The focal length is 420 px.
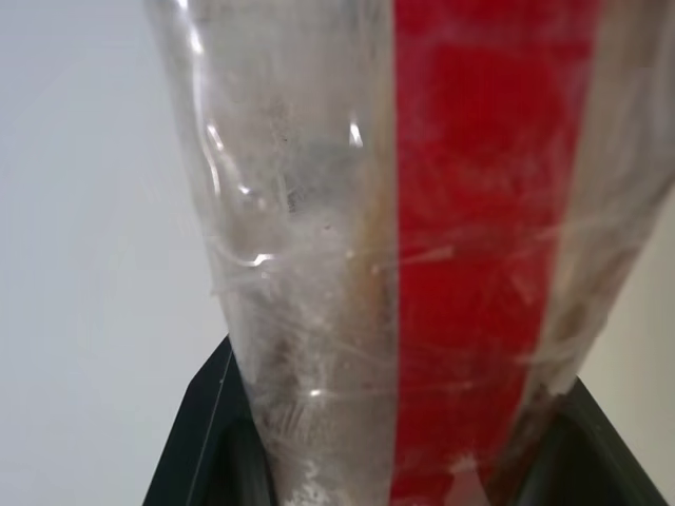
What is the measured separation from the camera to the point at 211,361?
72mm

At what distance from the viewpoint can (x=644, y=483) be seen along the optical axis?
6.2cm

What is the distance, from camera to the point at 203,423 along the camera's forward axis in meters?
0.062

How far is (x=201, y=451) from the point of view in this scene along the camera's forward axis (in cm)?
6.1

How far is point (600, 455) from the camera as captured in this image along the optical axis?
0.213 ft

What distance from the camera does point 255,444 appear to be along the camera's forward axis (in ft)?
0.212
